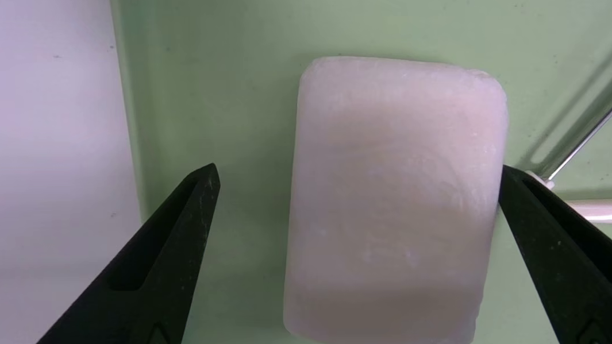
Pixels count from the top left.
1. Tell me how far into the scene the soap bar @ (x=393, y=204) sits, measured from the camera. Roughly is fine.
98 mm
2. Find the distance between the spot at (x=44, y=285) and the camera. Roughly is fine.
151 mm
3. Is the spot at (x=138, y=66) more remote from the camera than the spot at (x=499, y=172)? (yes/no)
yes
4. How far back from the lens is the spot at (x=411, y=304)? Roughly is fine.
99 mm
